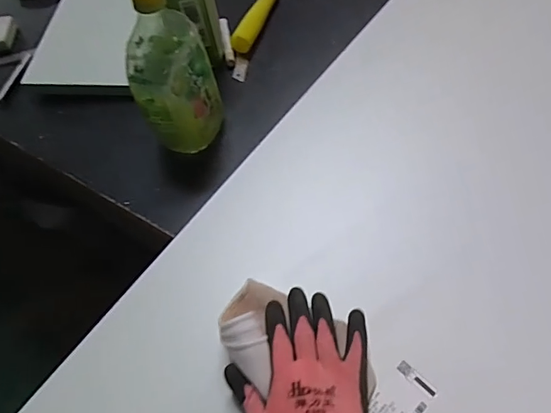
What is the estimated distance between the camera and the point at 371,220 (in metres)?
0.597

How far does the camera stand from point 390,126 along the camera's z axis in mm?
610

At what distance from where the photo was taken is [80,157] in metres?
0.590

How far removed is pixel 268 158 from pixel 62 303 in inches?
37.48

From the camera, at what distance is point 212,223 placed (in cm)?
50.3

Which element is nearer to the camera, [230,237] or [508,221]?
[230,237]

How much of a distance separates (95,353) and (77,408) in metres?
0.060

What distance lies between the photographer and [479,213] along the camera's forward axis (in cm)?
60.0

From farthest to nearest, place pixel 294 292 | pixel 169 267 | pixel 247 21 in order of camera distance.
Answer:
pixel 247 21, pixel 169 267, pixel 294 292

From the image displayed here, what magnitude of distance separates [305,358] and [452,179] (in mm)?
361

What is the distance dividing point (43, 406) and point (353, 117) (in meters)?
0.466

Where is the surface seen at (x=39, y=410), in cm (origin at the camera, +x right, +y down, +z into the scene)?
(-20.9, 18.2, 41.6)

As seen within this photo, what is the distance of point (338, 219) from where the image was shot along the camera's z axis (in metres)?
0.585

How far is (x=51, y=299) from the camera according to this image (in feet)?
4.118

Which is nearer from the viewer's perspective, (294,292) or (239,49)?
(294,292)

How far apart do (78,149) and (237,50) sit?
256 millimetres

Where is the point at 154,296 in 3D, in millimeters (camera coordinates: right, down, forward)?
(-123, 92, 470)

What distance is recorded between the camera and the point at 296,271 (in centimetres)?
55.2

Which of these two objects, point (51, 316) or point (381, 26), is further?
point (51, 316)

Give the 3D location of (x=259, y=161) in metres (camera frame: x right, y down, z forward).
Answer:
(-0.018, -0.053, 0.539)

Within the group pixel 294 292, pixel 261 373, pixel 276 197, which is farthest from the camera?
pixel 276 197

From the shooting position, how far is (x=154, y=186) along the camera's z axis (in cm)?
54.6

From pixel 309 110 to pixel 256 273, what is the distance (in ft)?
0.714
